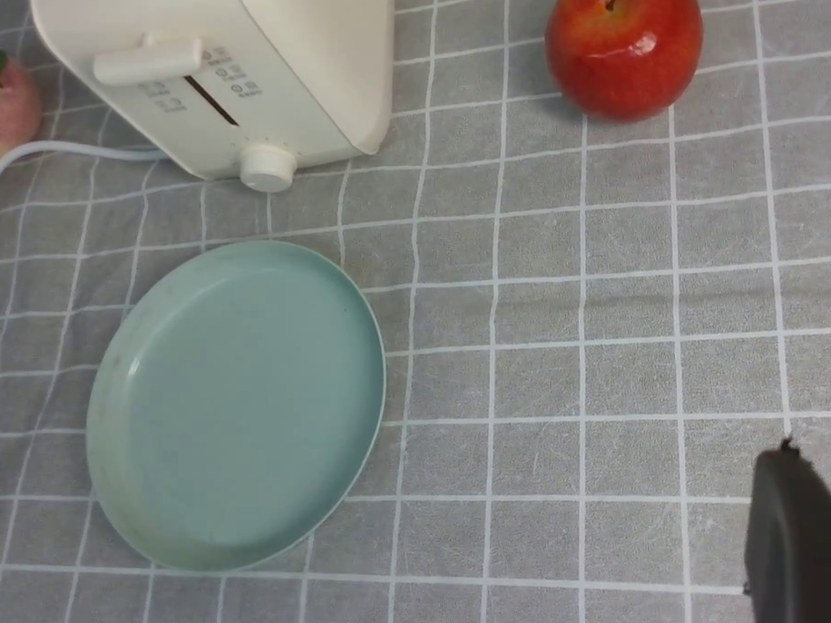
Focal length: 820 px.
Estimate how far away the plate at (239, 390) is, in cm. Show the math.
Actual size: about 18.7 cm
Opposite edges: (140, 553), (329, 261)
Apparent size = sqrt((329 - 140)^2 + (553 - 261)^2) = 348 px
Depth = focal length * actual size / apparent size = 820 * 18.7 / 348 = 44.1 cm
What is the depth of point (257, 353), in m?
0.481
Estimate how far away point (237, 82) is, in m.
0.413
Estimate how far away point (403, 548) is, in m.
0.417
